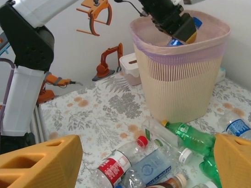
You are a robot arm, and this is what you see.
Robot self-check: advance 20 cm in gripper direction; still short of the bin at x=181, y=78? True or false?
True.
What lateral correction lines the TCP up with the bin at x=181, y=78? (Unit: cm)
8.8 to the right
